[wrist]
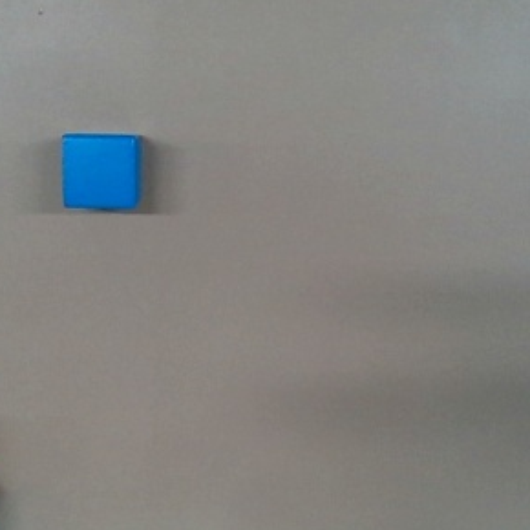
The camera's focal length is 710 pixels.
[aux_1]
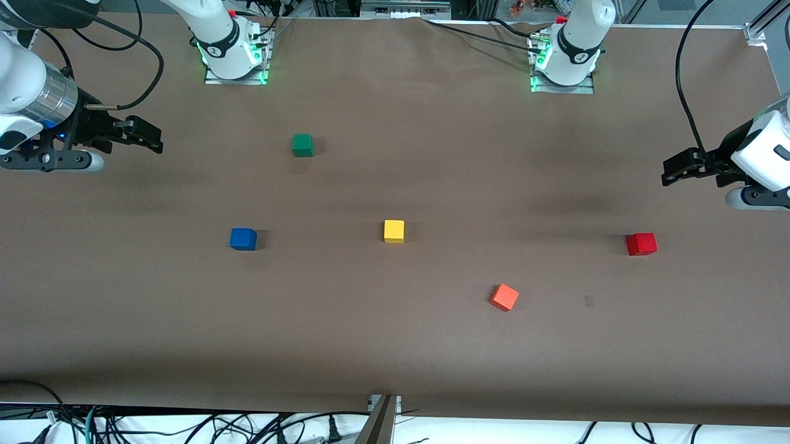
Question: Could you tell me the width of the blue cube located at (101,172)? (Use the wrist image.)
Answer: 51 millimeters

